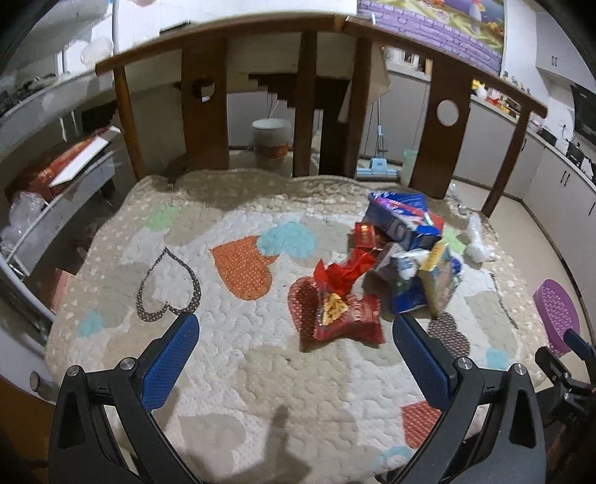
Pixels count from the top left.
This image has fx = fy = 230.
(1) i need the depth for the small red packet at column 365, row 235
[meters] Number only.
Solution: 0.322
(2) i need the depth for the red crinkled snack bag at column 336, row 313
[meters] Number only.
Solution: 0.224
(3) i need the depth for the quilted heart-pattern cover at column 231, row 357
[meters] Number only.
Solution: 0.219
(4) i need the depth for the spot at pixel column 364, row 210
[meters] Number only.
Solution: 0.416
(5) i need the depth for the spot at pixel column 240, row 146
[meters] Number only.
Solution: 1.640
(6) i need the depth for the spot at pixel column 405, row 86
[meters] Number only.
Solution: 1.129
